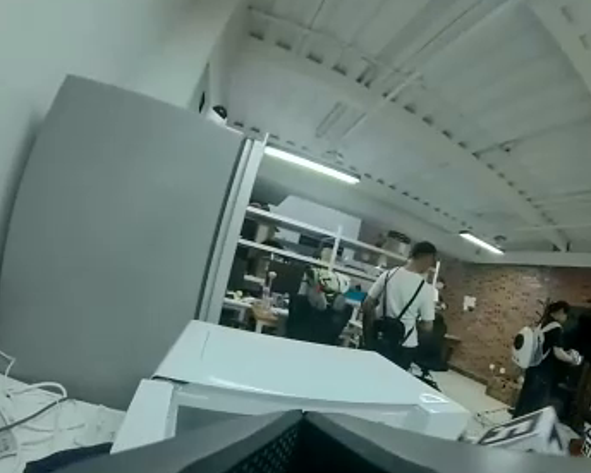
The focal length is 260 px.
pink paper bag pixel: pink paper bag not visible
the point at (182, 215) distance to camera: 0.62 metres
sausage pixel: sausage not found
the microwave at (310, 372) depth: 0.37 metres
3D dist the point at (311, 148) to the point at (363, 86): 1.51 metres
